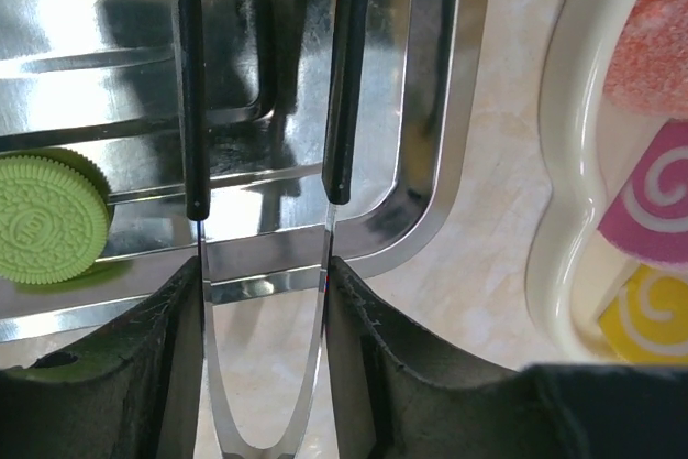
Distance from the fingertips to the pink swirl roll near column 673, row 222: 15.6 cm.
